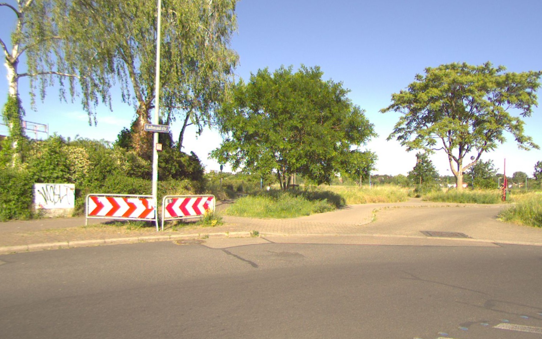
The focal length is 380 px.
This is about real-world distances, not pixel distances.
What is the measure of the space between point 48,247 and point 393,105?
34369 mm

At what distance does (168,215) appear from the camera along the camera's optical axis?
35.4ft

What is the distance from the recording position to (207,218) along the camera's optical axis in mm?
11727

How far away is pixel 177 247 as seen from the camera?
8.01 m

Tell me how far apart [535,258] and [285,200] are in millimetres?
10063

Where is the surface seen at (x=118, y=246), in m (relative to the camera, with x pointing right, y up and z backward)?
(-3.23, -1.57, -8.08)

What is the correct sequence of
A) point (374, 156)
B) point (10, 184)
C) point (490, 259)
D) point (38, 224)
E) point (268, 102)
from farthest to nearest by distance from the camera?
point (374, 156) > point (268, 102) > point (10, 184) > point (38, 224) > point (490, 259)

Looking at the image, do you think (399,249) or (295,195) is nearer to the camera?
(399,249)

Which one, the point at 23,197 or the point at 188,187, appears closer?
the point at 23,197

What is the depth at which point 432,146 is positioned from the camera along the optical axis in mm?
33842

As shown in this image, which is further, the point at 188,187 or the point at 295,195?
the point at 188,187

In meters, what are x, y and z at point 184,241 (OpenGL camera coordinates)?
(-2.01, -1.60, -8.82)

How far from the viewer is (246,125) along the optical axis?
15.4m

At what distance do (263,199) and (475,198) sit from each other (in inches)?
881

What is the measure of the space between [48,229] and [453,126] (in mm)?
29434

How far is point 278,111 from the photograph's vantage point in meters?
16.9

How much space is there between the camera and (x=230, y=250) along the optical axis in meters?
7.80

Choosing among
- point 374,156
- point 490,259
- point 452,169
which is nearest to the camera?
point 490,259

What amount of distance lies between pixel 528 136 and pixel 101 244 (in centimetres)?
3394

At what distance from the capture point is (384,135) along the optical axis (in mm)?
35689

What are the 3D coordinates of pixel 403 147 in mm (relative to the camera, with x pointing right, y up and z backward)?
(11863, 1850, -34376)

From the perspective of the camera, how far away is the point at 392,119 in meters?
34.5

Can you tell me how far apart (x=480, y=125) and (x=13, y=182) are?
35.8 m
